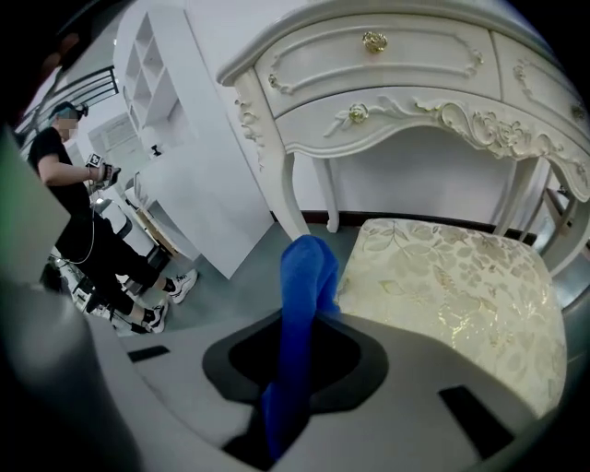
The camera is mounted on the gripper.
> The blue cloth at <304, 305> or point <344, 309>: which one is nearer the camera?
blue cloth at <304, 305>
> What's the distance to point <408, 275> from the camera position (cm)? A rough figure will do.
12
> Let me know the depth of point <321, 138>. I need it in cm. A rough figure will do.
19
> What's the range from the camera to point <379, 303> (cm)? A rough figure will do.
11
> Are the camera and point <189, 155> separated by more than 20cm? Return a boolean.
True
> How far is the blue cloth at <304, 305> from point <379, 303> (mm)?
72
